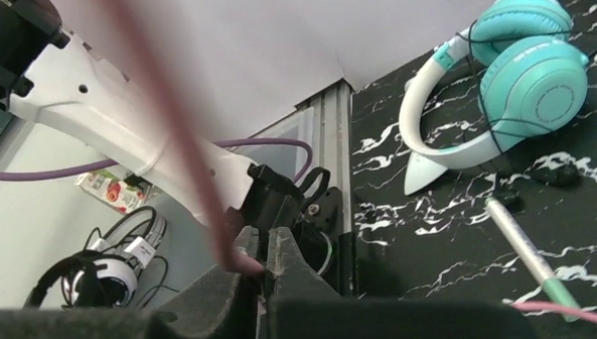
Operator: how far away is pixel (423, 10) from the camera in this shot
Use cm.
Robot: approx. 58.7 centimetres
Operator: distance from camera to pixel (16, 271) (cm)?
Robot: approx. 192.7 centimetres
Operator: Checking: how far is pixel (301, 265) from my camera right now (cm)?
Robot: approx. 10.3 centimetres
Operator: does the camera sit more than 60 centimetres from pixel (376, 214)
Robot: no
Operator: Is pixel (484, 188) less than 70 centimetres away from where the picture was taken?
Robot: yes
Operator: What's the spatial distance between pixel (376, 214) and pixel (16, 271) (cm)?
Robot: approx. 203.4 centimetres
